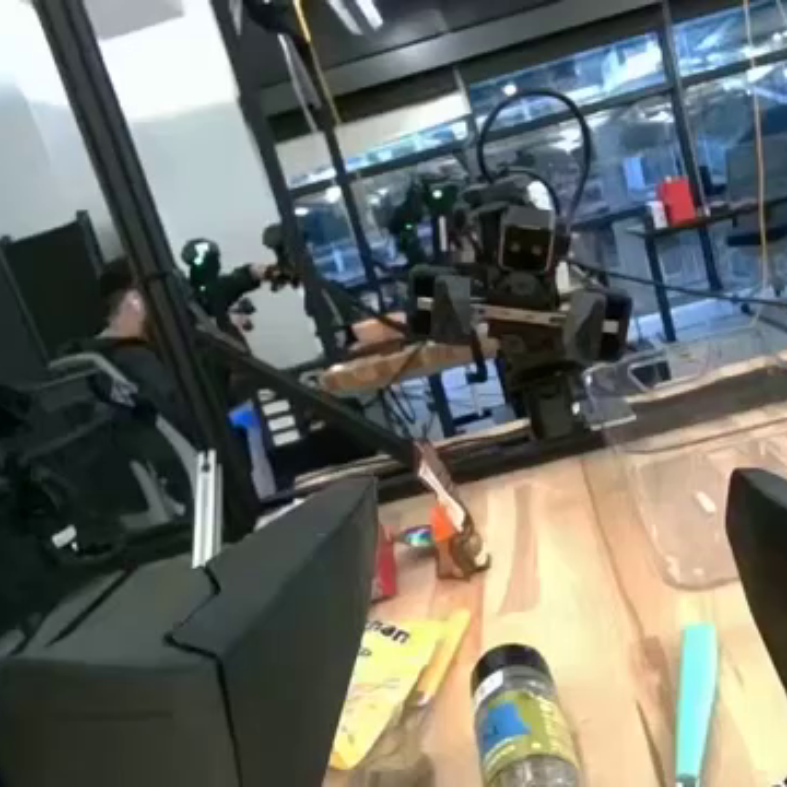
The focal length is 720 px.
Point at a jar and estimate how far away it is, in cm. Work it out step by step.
Location: (517, 711)
Edges: (473, 725), (563, 711)
Span in the image = √((563 − 473)² + (725 − 711)²) = 91 px
Real span ≈ 4.3 cm
Distance = focal length × real span ÷ span in the image = 720 × 4.3 ÷ 91 = 34.0 cm
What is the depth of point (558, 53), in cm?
436.2
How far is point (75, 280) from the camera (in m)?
3.343
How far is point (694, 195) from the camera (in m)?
4.452
